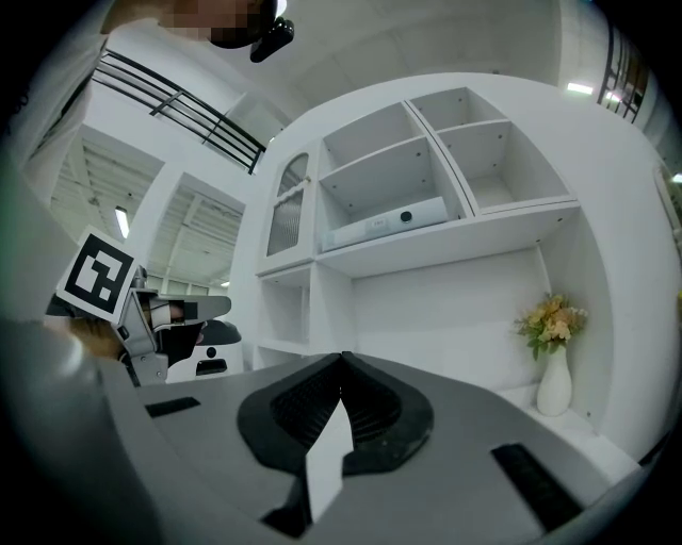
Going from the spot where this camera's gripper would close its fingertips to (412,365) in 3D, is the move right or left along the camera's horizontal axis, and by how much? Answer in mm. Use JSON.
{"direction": "right", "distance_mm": 238}

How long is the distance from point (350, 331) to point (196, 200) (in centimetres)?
232.3

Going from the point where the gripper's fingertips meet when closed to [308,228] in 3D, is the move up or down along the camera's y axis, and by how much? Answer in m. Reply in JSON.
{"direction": "up", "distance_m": 0.194}

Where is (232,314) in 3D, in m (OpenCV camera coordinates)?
(-0.885, 0.329, 1.170)

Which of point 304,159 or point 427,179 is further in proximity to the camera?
point 304,159

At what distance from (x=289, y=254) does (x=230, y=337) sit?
63.8 cm

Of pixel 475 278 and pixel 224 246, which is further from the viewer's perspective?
pixel 224 246

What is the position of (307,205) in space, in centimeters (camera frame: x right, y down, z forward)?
(-10.9, -22.9, 50.7)

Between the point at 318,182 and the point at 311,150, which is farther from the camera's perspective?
the point at 311,150

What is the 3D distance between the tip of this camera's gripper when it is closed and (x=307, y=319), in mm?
635

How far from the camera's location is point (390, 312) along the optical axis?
53.1 cm

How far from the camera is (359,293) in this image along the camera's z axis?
0.609 metres

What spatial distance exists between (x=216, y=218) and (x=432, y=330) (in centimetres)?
302.3

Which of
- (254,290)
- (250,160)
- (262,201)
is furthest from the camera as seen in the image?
(250,160)

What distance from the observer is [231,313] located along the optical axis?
1186 millimetres

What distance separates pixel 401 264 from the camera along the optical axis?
48.1 centimetres

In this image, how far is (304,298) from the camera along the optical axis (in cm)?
73.9

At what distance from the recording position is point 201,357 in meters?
0.559

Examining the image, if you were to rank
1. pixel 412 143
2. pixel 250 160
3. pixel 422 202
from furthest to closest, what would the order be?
pixel 250 160, pixel 412 143, pixel 422 202

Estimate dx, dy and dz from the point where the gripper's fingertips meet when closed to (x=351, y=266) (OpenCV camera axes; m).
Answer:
(0.041, -0.078, 0.391)

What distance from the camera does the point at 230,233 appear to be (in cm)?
257.0

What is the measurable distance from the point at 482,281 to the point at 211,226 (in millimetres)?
3329

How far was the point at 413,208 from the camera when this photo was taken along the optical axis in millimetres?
319

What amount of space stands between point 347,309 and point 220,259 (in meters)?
4.313

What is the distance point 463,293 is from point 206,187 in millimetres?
2219

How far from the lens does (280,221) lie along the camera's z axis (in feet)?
1.911

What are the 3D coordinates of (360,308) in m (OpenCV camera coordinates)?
(0.077, 0.125, 0.592)
